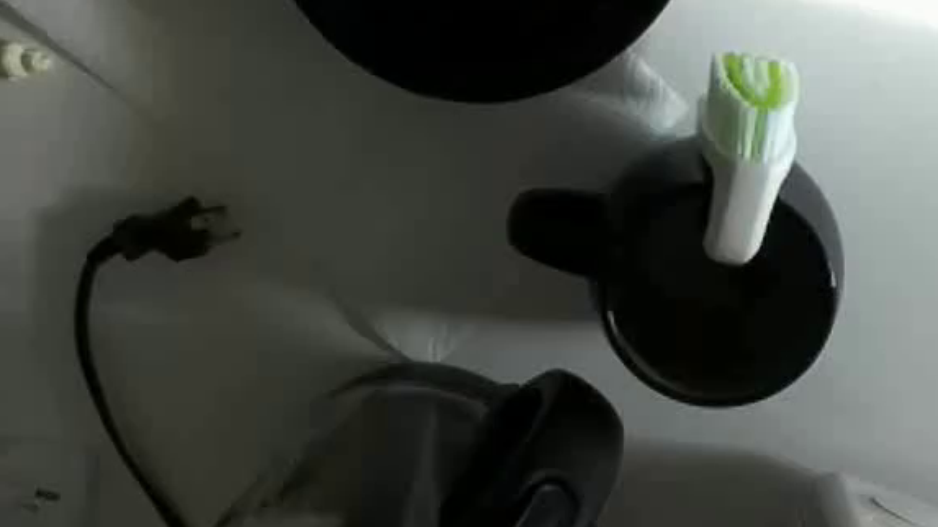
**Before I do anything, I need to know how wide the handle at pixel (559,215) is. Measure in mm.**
40 millimetres

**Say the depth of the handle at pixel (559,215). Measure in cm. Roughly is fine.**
48 centimetres

